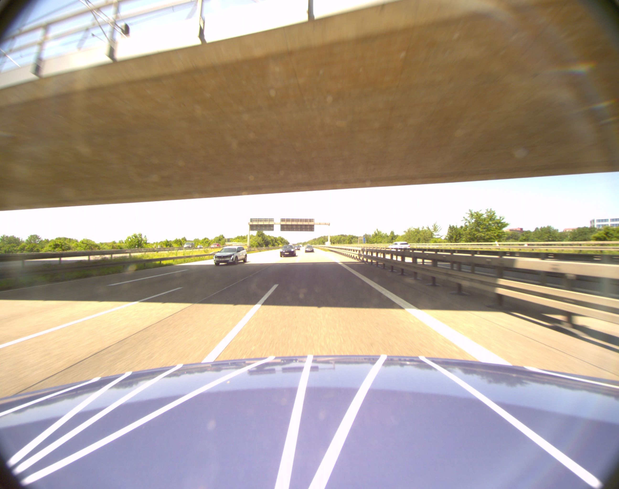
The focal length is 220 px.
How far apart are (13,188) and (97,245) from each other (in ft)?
94.7

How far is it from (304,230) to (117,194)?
4555 centimetres

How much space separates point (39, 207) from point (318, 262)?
84.1 ft

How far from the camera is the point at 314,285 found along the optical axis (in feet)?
29.0

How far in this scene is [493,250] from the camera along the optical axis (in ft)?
89.7

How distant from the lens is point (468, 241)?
1473 inches

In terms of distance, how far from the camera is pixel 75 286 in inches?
418

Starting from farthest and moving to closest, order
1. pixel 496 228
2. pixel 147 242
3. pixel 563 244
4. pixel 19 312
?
pixel 147 242
pixel 496 228
pixel 563 244
pixel 19 312

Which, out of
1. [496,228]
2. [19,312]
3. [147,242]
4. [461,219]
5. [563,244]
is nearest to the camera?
[19,312]

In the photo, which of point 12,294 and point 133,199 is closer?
point 12,294

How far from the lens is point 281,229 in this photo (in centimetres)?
5936

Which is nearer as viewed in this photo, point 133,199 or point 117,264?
point 117,264

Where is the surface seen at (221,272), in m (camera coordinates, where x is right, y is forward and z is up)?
(-5.99, 14.57, -1.69)

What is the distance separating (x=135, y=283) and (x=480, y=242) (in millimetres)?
37482

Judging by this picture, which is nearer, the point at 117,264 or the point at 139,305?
the point at 139,305

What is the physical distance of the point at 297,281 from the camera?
9806 mm

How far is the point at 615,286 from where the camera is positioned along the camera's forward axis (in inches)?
112

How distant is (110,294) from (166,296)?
9.05 feet

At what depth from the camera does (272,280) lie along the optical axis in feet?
34.7

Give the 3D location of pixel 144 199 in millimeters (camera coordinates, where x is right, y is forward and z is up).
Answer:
(-12660, 16568, 3641)

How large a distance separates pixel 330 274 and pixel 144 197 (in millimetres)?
15045

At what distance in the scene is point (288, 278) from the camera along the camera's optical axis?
10.9m

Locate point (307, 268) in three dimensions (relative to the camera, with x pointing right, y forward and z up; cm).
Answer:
(-18, 1479, -148)
